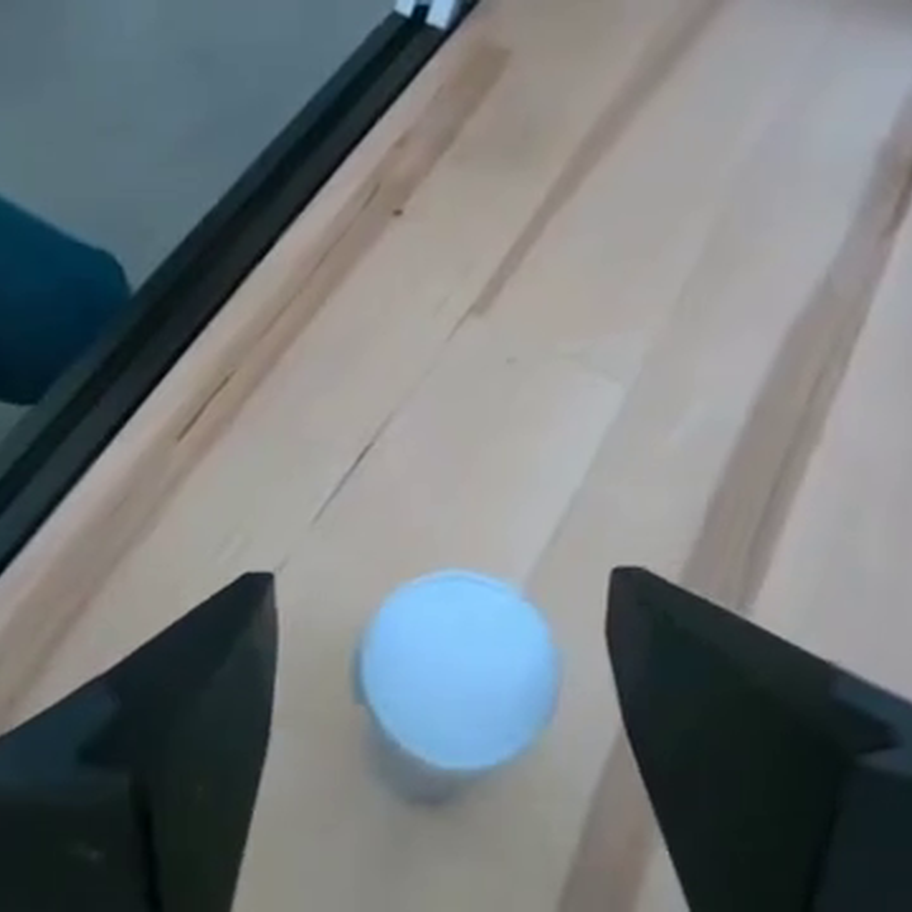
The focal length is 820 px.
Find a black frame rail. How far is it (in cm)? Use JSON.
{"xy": [112, 381], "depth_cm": 19.9}
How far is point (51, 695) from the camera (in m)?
0.16
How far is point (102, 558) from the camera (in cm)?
17.8
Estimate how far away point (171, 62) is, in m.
1.38
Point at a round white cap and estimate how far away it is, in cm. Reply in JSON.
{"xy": [459, 670], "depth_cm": 10.5}
